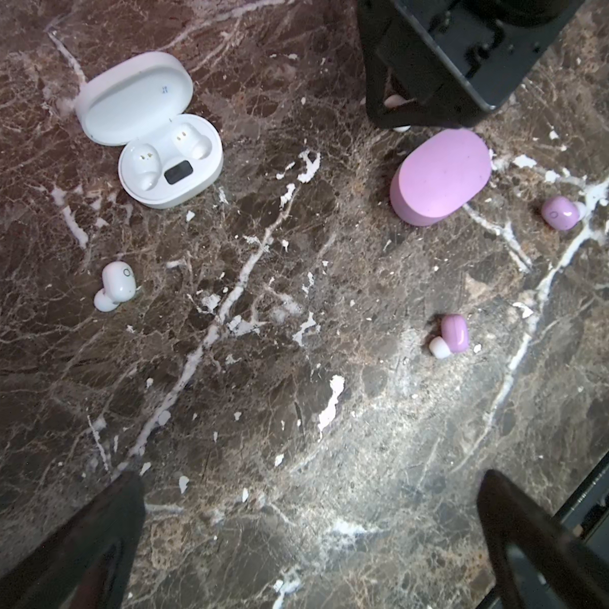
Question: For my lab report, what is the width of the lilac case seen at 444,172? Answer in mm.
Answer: 40 millimeters

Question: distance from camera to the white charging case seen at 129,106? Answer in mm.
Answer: 174 millimeters

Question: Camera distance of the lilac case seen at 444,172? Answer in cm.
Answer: 19.6 centimeters

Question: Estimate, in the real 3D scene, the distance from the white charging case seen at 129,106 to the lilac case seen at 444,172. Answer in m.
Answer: 0.172 meters

